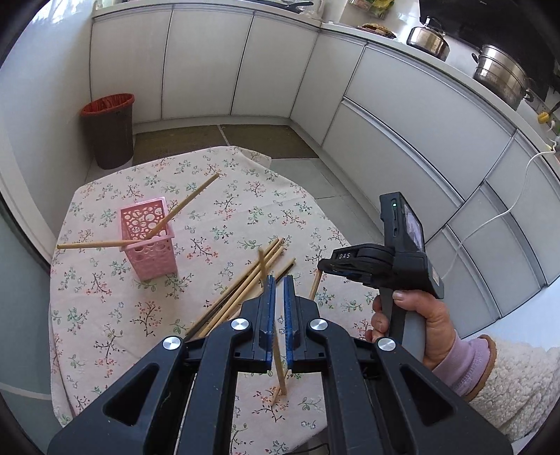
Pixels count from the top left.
<question>Pick the farther one: the pink basket @ (x=148, y=245) or point (x=230, y=228).</question>
<answer>point (x=230, y=228)</answer>
<question>What's the distance to point (x=403, y=333) from the camera position? Use cm. Leave out the unit.</question>
<answer>15.9</answer>
<question>How far does point (x=263, y=46) lie from the point of view of this shot? Use cm. Leave out the unit.</question>
<answer>85.2</answer>
<question>Point (x=430, y=78) — depth? Use cm. Leave out the unit.</question>
<answer>49.5</answer>
<question>Which is the closer of the two, point (x=291, y=226) or point (x=460, y=243)?</question>
<answer>point (x=291, y=226)</answer>
<question>Point (x=460, y=243) to the pink basket @ (x=148, y=245), how far? Use cm. Leave out the unit.</question>
<answer>85.3</answer>
